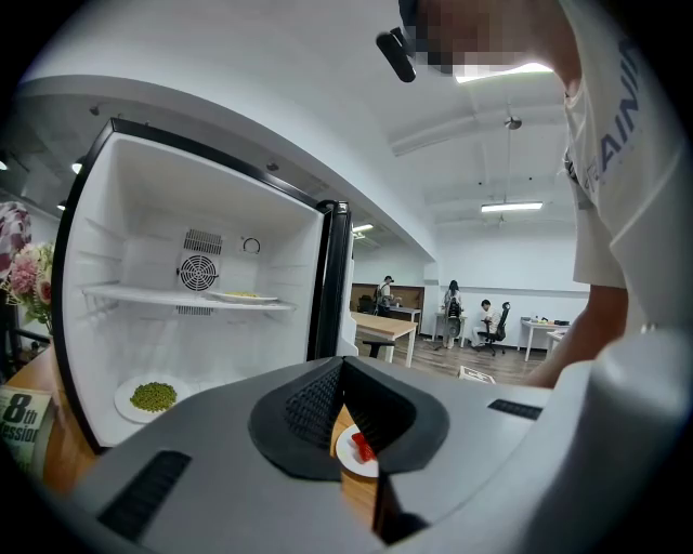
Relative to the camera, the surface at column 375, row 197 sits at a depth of 189.6 cm.
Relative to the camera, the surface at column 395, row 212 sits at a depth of 230.5 cm.
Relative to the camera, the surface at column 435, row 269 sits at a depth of 416.8 cm.
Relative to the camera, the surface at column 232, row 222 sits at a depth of 33.8 cm.
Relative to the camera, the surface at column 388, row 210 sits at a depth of 213.2 cm.
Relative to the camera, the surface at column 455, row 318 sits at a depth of 326.0 cm.
